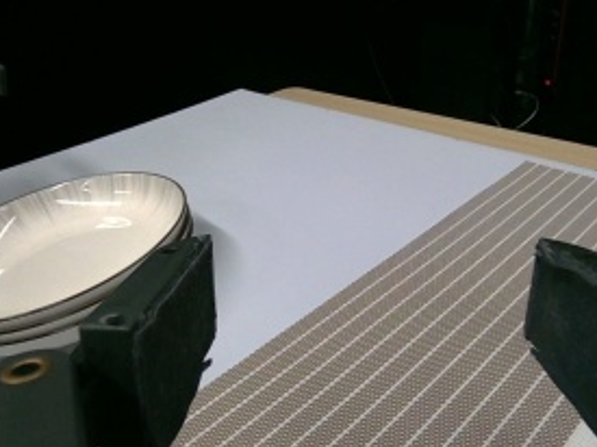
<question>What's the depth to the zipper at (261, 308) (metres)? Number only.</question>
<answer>No zipper in this image</answer>
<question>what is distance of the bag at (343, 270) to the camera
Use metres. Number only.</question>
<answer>No bag in view</answer>
